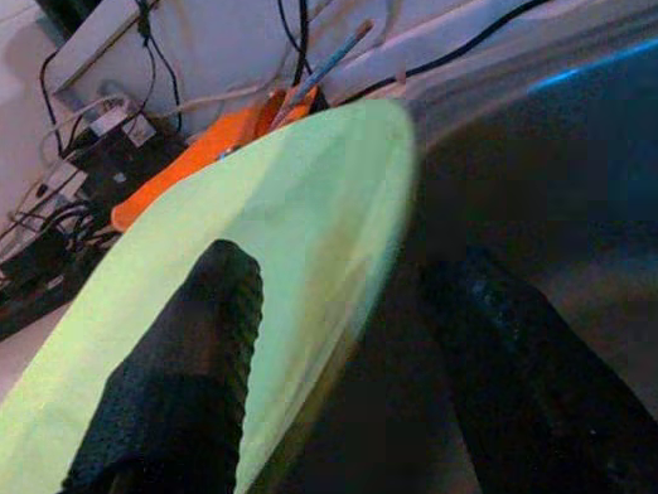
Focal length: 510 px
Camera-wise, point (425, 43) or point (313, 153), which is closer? point (313, 153)
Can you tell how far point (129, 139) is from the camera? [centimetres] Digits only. 68.0
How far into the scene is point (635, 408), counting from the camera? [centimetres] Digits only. 6.4
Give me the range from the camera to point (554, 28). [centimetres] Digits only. 37.2
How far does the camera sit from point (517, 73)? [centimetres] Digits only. 35.6
